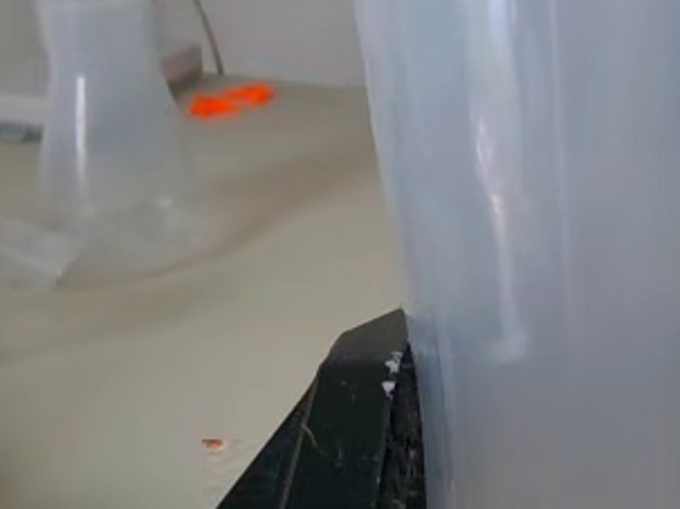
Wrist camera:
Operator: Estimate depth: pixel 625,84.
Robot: 6.4 centimeters.
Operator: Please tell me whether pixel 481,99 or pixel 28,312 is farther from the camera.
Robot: Pixel 28,312.
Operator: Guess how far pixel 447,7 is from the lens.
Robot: 6.8 centimeters.
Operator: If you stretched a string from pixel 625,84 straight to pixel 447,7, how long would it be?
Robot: 1.5 centimeters.
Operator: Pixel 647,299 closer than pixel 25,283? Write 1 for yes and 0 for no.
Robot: 1
